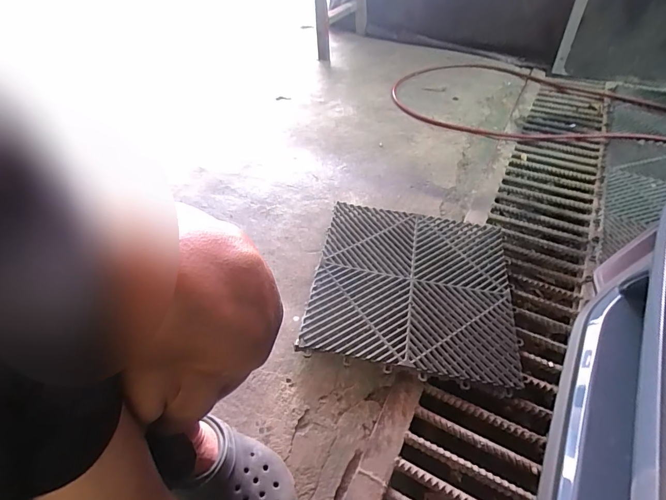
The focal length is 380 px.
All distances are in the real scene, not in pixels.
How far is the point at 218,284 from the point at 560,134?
1.380 metres

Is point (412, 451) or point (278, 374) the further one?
point (278, 374)

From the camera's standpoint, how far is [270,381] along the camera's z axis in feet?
2.206

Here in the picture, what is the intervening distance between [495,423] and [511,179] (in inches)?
28.71

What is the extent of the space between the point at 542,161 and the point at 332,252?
76.6 cm

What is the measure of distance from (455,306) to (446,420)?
22.1cm

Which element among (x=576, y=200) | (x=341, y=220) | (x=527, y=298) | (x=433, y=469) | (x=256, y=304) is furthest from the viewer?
(x=576, y=200)

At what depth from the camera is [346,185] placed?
3.432 feet

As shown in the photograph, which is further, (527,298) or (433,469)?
(527,298)

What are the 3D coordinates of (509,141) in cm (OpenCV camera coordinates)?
(57.2, -35.3, 123.4)

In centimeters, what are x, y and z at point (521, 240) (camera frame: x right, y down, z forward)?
(46.0, -2.2, 92.9)

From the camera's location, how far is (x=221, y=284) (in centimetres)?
22.7

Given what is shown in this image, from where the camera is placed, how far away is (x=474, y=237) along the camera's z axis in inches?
35.61

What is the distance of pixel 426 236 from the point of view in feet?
2.930

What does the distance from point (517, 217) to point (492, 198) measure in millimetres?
84

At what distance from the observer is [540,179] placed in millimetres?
1104

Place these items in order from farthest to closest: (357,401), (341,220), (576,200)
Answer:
(576,200) → (341,220) → (357,401)

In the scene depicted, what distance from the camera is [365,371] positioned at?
0.676 metres

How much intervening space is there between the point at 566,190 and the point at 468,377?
0.691 metres

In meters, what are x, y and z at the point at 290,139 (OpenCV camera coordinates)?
(-0.144, -0.377, 1.300)

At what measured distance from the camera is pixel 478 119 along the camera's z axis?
1294 millimetres

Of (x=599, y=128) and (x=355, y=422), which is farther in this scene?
(x=599, y=128)
